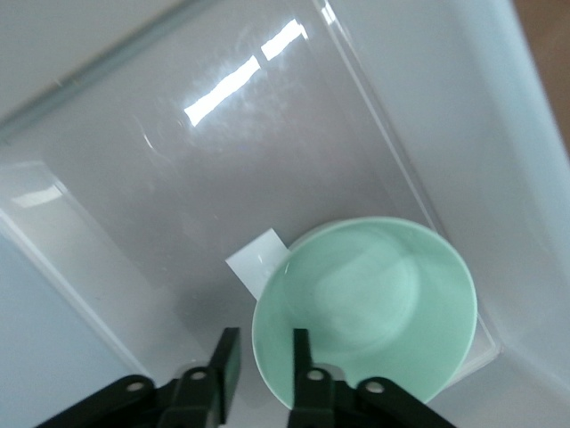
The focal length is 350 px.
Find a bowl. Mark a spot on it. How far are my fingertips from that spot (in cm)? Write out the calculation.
Where the fingertips would meet: at (266, 348), depth ~ 16.4 cm
Bowl: at (373, 303), depth ~ 22.8 cm
Forward = object depth - fingertip depth = 22.8 - 16.4 = 6.4 cm
Right of the fingertips ~ 6.7 cm
Down from the fingertips ~ -0.5 cm
Total distance = sqrt(forward**2 + right**2 + down**2) = sqrt(6.4**2 + 6.7**2 + (-0.5)**2) = 9.3 cm
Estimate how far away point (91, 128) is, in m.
0.190
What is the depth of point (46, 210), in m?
0.199
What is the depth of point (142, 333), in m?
0.223
